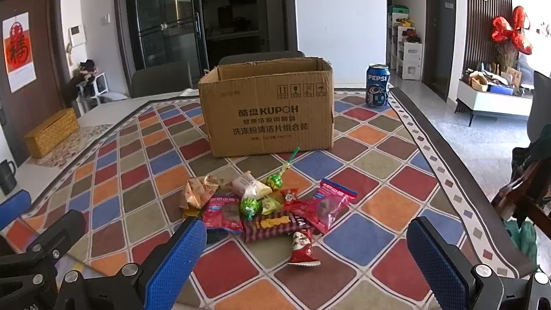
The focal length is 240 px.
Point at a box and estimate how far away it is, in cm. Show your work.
Pixel: (275, 105)
Endpoints: (203, 112), (333, 101)
Span in pixels = √((333 − 203)² + (112 − 101)²) = 130 px
Real span ≈ 22.7 cm
Depth = focal length × real span / span in pixels = 240 × 22.7 / 130 = 41.9 cm
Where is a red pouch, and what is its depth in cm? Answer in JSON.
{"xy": [323, 207], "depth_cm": 30.4}
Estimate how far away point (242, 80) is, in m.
0.375
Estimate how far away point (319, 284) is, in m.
0.223
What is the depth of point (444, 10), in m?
2.547
